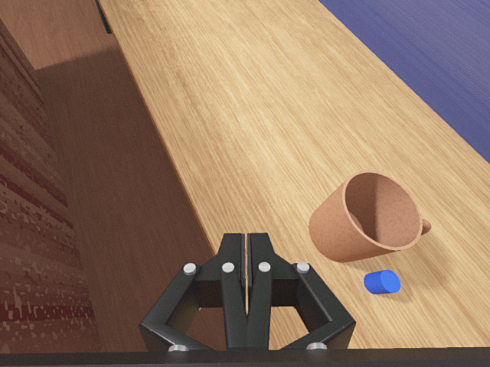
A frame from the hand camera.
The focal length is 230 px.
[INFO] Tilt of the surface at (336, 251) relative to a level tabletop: 87°
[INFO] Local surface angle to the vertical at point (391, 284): 90°
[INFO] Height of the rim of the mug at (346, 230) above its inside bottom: 94 millimetres
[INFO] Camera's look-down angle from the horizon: 60°
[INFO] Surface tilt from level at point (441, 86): 90°
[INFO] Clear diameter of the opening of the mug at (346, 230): 90 millimetres
